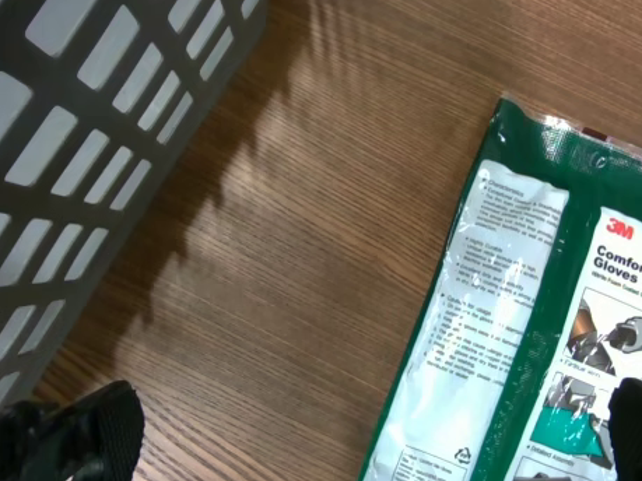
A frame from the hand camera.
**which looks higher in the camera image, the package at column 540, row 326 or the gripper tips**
In the camera image, the package at column 540, row 326 appears higher than the gripper tips.

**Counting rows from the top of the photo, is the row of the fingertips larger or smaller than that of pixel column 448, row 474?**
The row number is smaller for the fingertips.

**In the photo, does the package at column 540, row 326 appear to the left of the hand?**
No.

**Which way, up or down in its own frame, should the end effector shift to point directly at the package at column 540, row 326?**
The gripper should go down.

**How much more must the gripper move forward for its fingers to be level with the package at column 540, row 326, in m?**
Around 0.124 metres forward.

